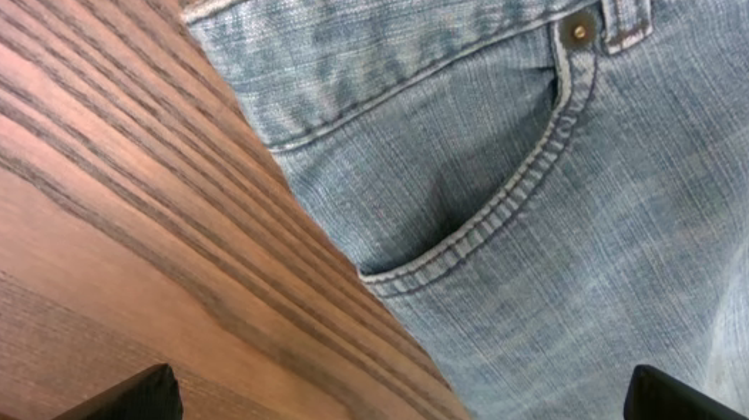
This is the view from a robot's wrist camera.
If the image is turned a quarter turn clockwise, does the denim seen at 584,201 end up higher or lower than the waistband seen at 322,37?
Answer:
Lower.
If the denim seen at 584,201 were dragged vertically to the bottom of the photo, would the bottom-left quarter contain it?
Answer:
No.
